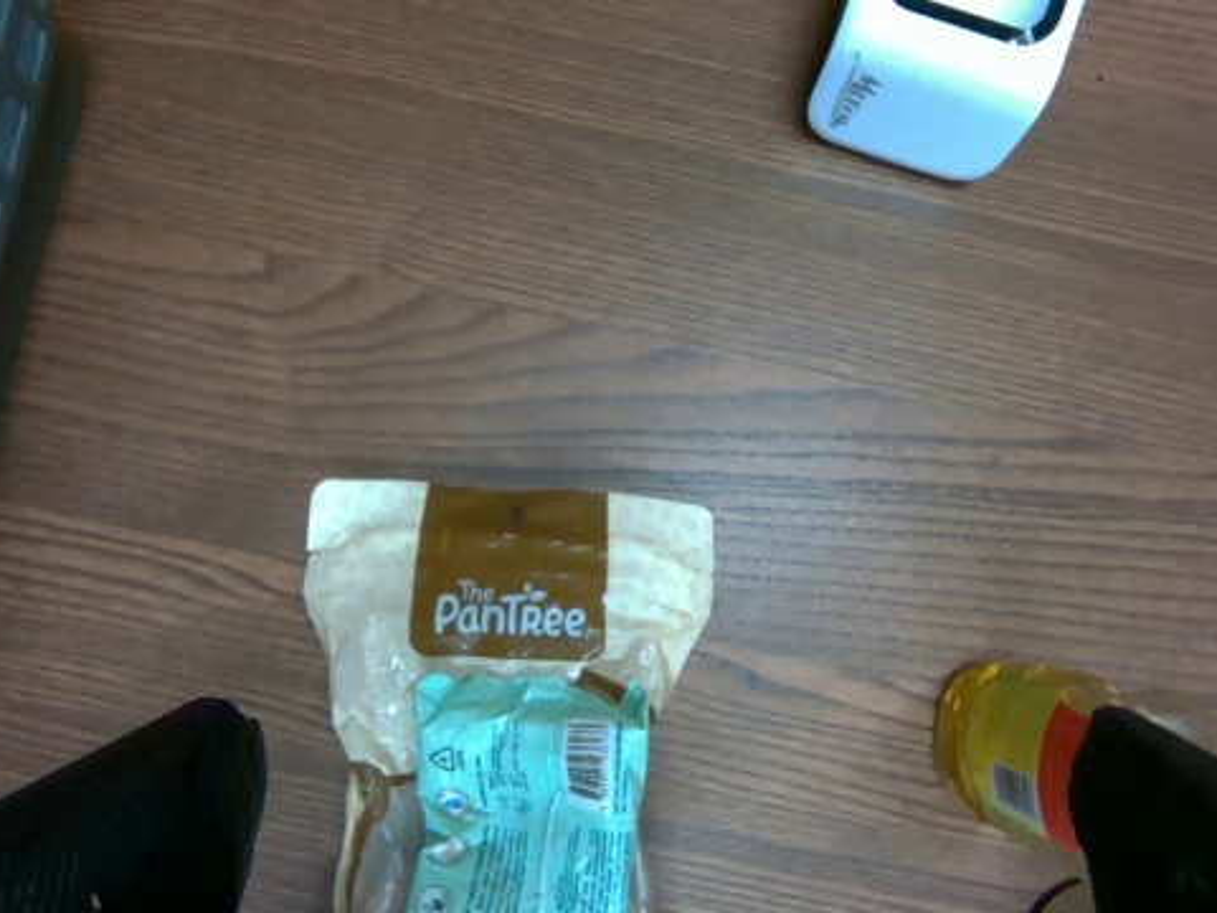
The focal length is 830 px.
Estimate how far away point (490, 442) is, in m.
0.343
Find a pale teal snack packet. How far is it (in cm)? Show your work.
Location: (533, 749)
Edge pixels: (418, 792), (641, 800)
Size in the image = sqrt((641 - 418)^2 + (800 - 792)^2) = 223 px
Real size: about 7.4 cm
Distance from the camera = focal length * real size / size in the image = 830 * 7.4 / 223 = 27.5 cm
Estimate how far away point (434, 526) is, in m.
0.311
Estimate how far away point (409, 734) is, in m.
0.298
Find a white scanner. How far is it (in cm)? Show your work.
Location: (939, 74)
Edge pixels: (815, 90), (1050, 90)
Size in the image = 1050 - 815 = 235 px
Real size: about 9.2 cm
Distance from the camera = focal length * real size / size in the image = 830 * 9.2 / 235 = 32.5 cm
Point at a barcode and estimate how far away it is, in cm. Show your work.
Location: (589, 734)
Edge pixels: (586, 804), (592, 721)
Size in the image = sqrt((592 - 586)^2 + (804 - 721)^2) = 83 px
Real size: about 2.7 cm
Distance from the camera = focal length * real size / size in the image = 830 * 2.7 / 83 = 27.0 cm
